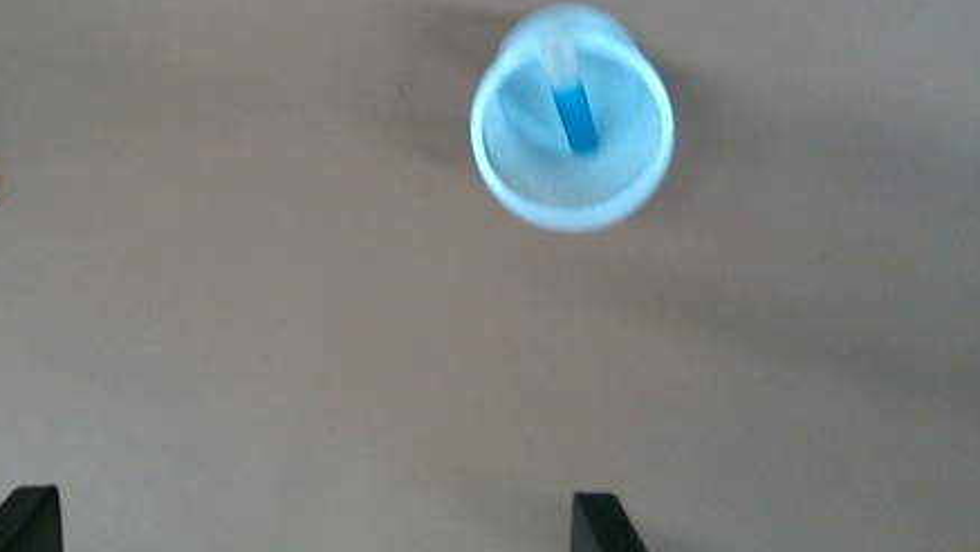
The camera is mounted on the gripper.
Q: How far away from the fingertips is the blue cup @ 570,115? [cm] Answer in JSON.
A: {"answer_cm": 30.3}
